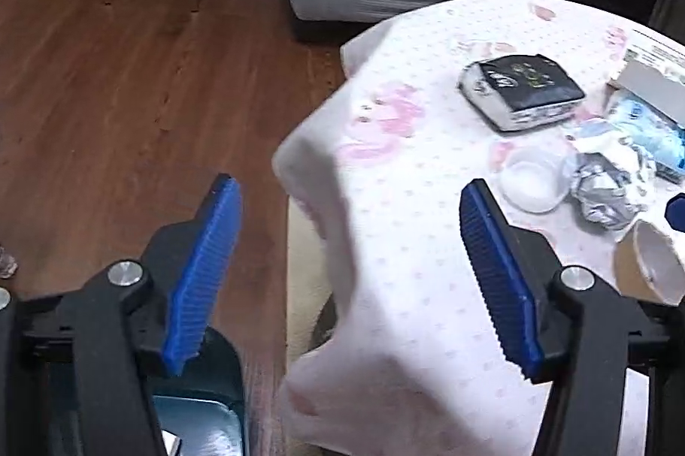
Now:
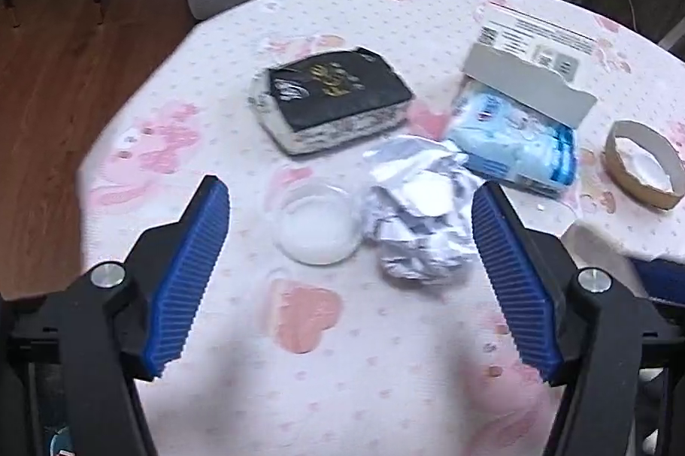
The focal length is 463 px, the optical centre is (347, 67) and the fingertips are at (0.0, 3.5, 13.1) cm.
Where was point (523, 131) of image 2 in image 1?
[660, 129]
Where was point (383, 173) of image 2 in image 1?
[583, 146]
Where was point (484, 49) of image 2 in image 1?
[636, 64]
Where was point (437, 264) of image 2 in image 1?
[626, 210]
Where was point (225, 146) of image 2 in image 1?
[447, 119]
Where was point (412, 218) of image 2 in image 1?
[617, 174]
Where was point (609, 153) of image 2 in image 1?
out of view
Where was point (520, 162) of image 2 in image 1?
[659, 152]
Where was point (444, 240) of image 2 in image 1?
[633, 191]
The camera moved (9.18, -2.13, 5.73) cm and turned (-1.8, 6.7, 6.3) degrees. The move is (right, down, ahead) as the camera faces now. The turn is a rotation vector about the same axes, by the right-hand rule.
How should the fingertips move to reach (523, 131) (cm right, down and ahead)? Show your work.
In image 1: (660, 129)
Lens distortion: too large to triangulate
Depth by eye: about 22.6 cm
Right of the camera: about 9.2 cm
Down from the camera: about 3.3 cm
From the fingertips = (right, down, depth) - fingertips = (9.2, 3.3, 22.6) - (0.0, 3.5, 13.1) = (9.2, -0.2, 9.5) cm
Between the fingers? no
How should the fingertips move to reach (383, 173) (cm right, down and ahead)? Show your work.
In image 1: (583, 146)
Lens distortion: too large to triangulate
Depth by eye: about 17.6 cm
Right of the camera: about 1.4 cm
Down from the camera: about 4.2 cm
From the fingertips = (right, down, depth) - fingertips = (1.4, 4.2, 17.6) - (0.0, 3.5, 13.1) = (1.4, 0.7, 4.5) cm
Between the fingers? no
